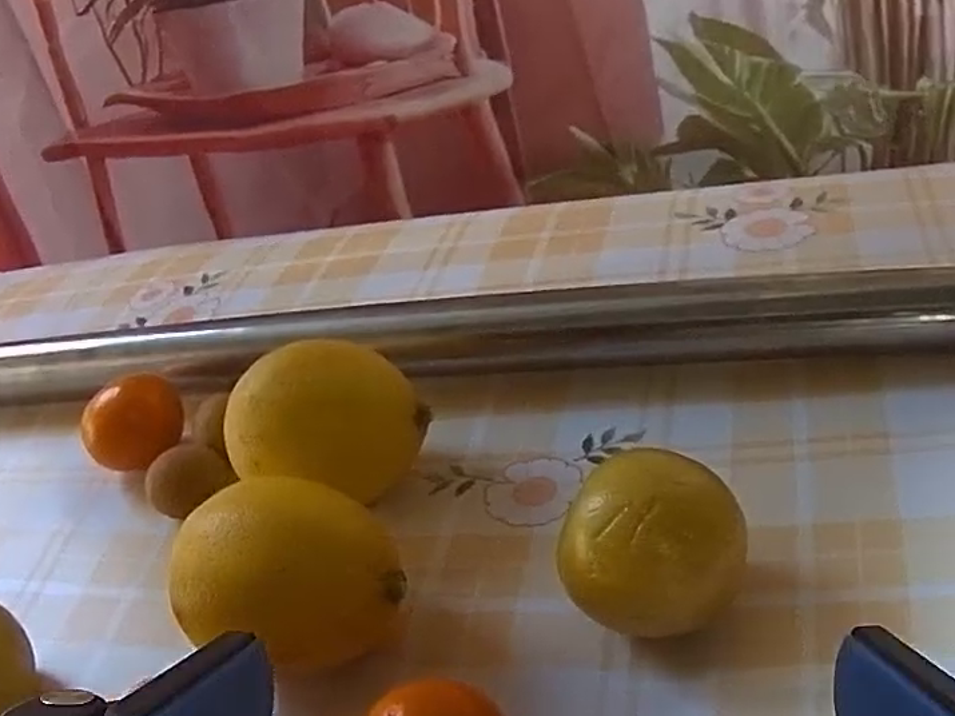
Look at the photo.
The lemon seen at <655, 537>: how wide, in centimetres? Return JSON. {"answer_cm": 4.5}
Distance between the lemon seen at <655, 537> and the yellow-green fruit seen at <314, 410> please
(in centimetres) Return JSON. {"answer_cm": 11.5}
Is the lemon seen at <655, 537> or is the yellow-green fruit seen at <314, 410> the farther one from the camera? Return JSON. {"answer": "yellow-green fruit"}
